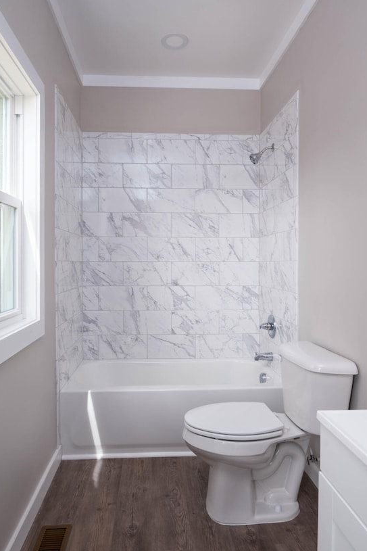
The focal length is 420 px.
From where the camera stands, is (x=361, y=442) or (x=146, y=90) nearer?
(x=361, y=442)

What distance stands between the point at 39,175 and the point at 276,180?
163 centimetres

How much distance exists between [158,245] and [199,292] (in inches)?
19.7

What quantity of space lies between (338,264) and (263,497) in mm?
1175

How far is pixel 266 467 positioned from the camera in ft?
6.64

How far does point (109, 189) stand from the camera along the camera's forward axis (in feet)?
10.9

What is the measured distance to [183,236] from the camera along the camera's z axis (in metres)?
3.36

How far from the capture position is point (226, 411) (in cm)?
210

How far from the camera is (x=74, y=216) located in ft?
9.73

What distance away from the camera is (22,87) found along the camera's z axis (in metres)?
1.92

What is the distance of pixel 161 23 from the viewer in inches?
99.0

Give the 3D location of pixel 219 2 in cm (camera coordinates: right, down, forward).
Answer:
(20, -152, 232)

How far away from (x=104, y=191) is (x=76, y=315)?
0.99 m

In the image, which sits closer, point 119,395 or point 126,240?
point 119,395

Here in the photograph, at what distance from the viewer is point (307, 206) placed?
2.37 metres

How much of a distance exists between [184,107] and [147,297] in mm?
1536

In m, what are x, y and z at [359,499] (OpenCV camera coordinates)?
(0.38, 0.49, 0.93)

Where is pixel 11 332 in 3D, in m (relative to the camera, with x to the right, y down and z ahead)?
(-0.69, 0.23, 1.68)

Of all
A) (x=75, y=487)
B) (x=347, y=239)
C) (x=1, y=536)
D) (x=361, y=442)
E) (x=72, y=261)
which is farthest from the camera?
(x=72, y=261)

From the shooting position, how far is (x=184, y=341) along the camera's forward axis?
3.37 m

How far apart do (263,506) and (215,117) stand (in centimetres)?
270

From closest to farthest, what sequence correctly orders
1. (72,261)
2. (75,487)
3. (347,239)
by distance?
(347,239) < (75,487) < (72,261)

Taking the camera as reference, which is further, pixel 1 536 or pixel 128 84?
pixel 128 84
